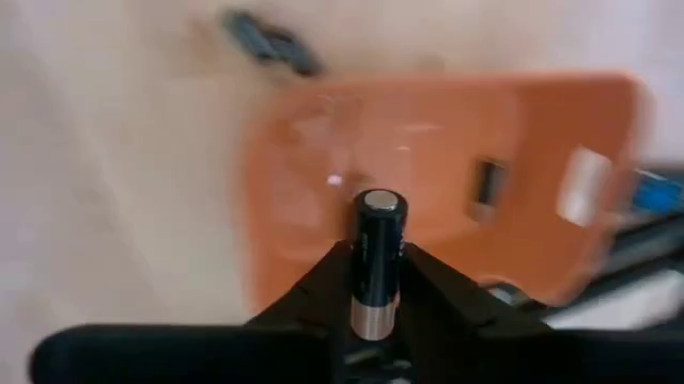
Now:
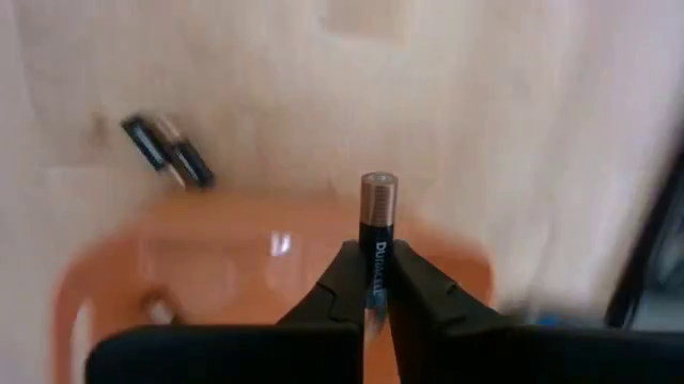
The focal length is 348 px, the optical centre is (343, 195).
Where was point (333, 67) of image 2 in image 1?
out of view
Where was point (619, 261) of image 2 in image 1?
out of view
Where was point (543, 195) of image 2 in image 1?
[648, 49]
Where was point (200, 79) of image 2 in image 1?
out of view
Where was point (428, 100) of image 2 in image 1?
out of view
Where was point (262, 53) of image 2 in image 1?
out of view
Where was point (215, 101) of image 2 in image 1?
out of view
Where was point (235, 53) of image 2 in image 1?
out of view
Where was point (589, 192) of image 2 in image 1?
out of view
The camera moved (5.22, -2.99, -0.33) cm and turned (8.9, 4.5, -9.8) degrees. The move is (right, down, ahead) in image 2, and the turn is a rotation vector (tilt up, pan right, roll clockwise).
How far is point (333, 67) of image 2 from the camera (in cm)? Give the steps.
In image 1: out of view, so can't triangulate
Depth ≈ 20.6 cm
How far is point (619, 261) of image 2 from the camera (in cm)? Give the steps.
In image 1: out of view, so can't triangulate
Depth ≈ 36.4 cm
